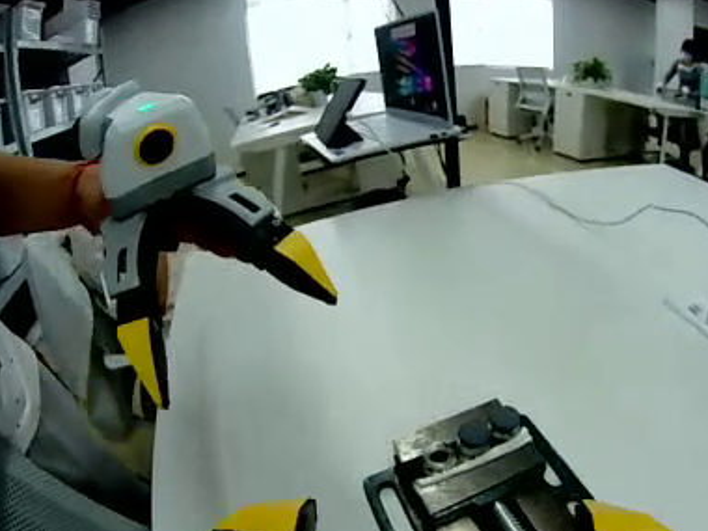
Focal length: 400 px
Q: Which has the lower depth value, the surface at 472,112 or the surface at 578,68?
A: the surface at 578,68
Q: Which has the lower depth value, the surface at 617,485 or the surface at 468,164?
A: the surface at 617,485
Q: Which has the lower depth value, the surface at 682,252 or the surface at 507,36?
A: the surface at 682,252
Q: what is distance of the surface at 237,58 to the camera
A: 3.58 m
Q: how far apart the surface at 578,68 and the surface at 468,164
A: 1.50 m
